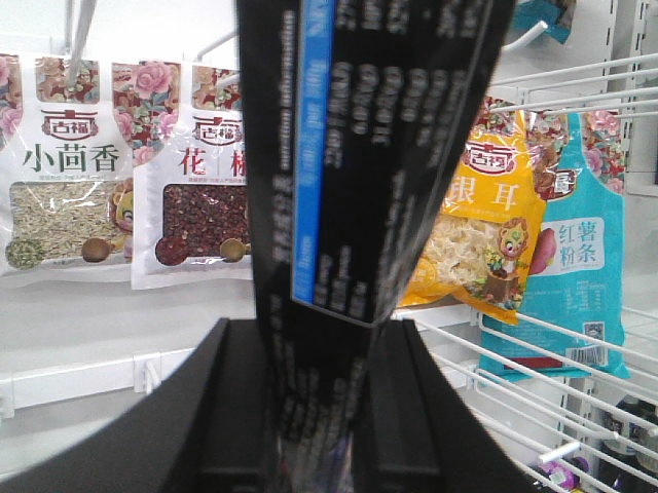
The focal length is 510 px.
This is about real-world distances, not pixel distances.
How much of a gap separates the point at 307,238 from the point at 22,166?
413 mm

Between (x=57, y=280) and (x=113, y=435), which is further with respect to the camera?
(x=57, y=280)

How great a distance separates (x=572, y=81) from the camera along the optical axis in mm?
765

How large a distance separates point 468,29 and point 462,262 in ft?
2.02

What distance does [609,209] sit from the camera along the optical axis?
679mm

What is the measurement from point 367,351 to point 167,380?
35 millimetres

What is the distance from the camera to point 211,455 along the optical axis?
0.257 feet

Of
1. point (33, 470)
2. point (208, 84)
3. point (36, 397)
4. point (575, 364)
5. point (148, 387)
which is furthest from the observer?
point (575, 364)

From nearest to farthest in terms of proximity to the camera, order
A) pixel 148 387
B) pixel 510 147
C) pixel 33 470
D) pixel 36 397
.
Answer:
pixel 33 470 < pixel 36 397 < pixel 148 387 < pixel 510 147

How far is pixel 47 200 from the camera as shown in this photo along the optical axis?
413 millimetres

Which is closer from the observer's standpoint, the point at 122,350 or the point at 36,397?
the point at 36,397

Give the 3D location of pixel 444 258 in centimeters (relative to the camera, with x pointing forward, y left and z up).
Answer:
(64.0, -16.1, -4.3)

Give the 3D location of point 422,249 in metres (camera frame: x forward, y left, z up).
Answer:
(0.075, -0.016, -0.004)

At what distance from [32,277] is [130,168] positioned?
11.9 centimetres

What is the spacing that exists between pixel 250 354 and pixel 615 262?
2.375ft

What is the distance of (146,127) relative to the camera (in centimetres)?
41.7

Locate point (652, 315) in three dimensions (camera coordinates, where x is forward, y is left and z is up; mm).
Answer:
(960, -630, -172)

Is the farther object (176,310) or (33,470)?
(176,310)

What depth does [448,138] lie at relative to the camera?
0.196 feet

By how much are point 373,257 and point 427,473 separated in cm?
3.5

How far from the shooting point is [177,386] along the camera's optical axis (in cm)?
8.4

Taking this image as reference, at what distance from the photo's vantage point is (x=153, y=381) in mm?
511

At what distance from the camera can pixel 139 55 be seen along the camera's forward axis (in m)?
0.47
